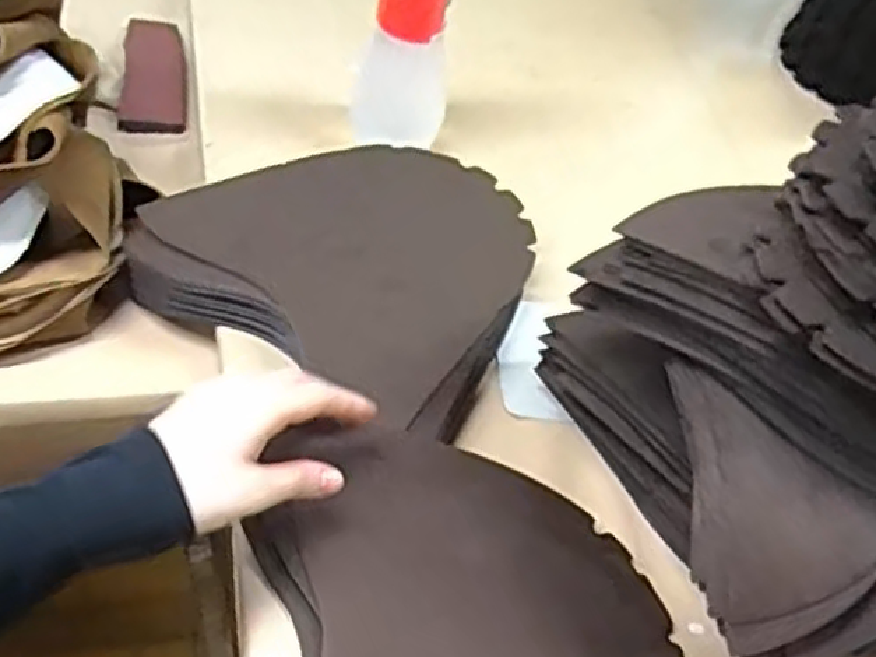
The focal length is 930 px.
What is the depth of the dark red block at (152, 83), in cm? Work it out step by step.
Endpoints: (157, 20), (149, 135)
Real span ≈ 9.8 cm
Span in the image = √((157 − 149)² + (135 − 20)²) = 115 px
Distance from the camera = focal length × real span / span in the image = 930 × 9.8 / 115 = 79.3 cm
